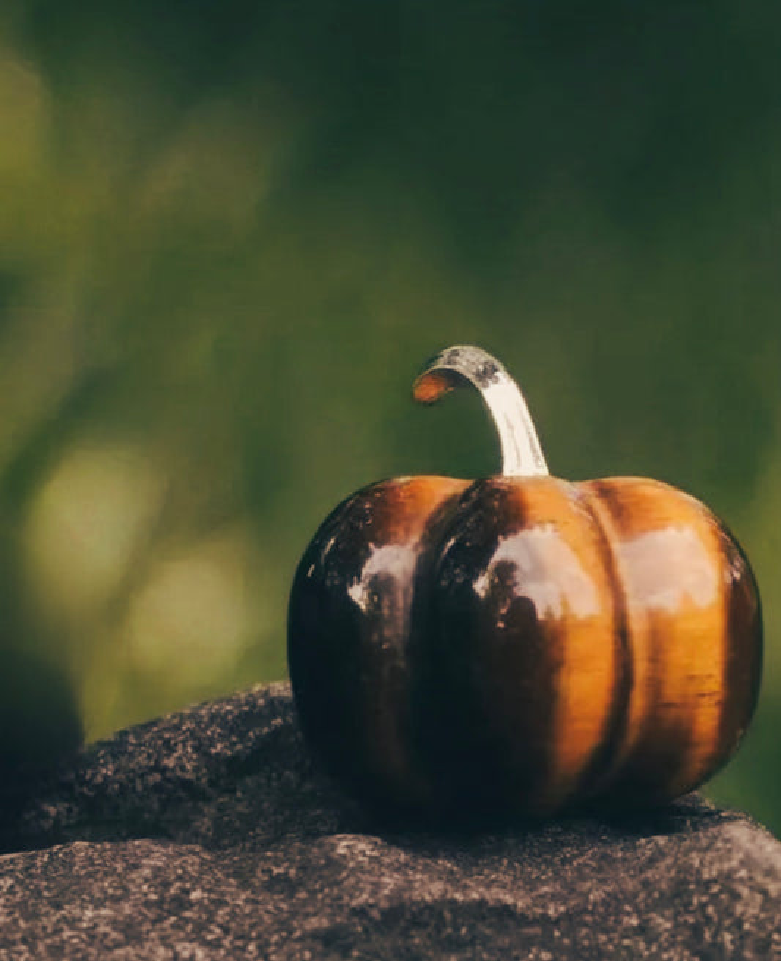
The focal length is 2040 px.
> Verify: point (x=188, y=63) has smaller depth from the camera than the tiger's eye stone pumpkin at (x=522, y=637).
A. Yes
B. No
B.
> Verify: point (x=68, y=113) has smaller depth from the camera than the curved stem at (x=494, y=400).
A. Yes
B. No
B.
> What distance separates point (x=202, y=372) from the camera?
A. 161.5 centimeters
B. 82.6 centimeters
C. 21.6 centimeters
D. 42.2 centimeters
C.
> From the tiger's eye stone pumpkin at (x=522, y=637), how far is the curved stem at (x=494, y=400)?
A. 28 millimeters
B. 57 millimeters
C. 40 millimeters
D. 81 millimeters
A.
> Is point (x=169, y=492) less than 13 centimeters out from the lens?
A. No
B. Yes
A.
